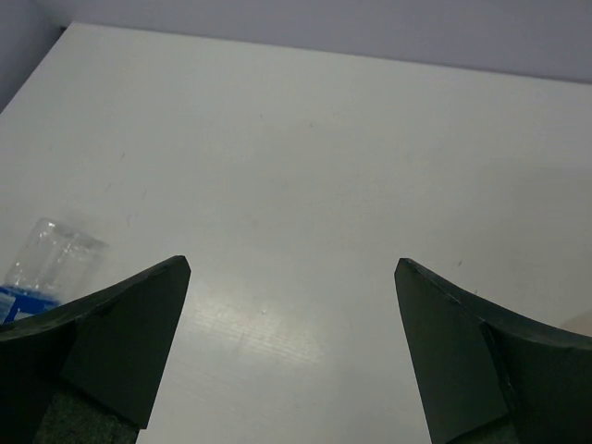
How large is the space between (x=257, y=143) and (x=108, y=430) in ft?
1.540

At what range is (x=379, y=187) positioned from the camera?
1.548 ft

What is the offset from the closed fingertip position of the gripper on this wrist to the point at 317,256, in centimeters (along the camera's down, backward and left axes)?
(2.7, -29.8, -2.2)

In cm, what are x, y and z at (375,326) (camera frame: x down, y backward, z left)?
(11.9, -40.3, -7.9)

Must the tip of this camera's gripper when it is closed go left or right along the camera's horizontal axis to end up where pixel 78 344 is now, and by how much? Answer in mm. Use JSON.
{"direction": "left", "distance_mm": 44}

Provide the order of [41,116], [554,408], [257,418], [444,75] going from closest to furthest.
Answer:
1. [554,408]
2. [257,418]
3. [444,75]
4. [41,116]

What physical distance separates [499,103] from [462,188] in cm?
14.5

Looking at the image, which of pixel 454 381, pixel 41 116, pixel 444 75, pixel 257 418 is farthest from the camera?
pixel 41 116

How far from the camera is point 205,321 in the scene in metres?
0.436

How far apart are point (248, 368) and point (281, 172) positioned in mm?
254

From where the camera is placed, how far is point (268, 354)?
40.9 cm

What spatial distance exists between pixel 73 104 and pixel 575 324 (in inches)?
31.29

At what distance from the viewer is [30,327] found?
75 millimetres

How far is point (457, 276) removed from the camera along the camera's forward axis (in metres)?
0.410

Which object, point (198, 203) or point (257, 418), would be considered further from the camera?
point (198, 203)

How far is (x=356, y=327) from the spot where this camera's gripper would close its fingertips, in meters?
0.284

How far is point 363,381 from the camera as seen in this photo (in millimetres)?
382

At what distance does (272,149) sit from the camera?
1.715 feet

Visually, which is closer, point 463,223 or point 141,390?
point 141,390

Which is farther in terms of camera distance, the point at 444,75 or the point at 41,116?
the point at 41,116

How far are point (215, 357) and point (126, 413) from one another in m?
0.337

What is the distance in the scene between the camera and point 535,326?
3.14 inches

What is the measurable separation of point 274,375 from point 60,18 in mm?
809

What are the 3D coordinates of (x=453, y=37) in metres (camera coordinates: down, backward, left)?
(-0.246, -0.486, -0.202)

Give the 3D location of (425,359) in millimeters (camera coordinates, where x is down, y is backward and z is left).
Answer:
(44, -113, -38)

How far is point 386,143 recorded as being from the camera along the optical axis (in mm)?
496

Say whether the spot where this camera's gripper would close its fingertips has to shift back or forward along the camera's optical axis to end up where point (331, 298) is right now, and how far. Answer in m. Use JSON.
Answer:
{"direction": "forward", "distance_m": 0.274}
